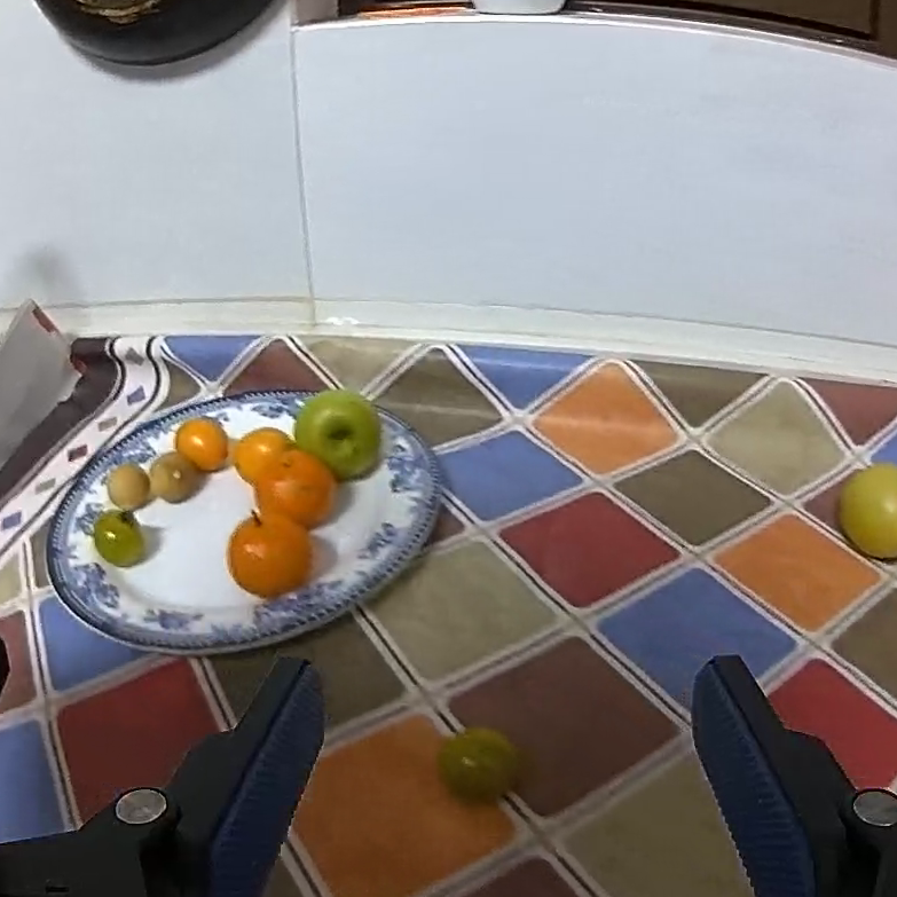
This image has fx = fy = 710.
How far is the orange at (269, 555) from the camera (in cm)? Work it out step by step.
Actual size ~ 3.7 cm
Endpoints: (269, 514), (269, 597)
Apparent size = 597 - 514 = 83 px
Distance = focal length * actual size / apparent size = 710 * 3.7 / 83 = 31.7 cm
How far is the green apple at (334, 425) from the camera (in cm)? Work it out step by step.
Actual size ~ 5.1 cm
Endpoints: (304, 402), (378, 458)
Apparent size = sqrt((378 - 304)**2 + (458 - 402)**2) = 93 px
Distance = focal length * actual size / apparent size = 710 * 5.1 / 93 = 38.9 cm
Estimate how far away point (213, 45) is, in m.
0.355
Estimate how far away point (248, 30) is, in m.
0.352
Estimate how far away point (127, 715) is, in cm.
25.5
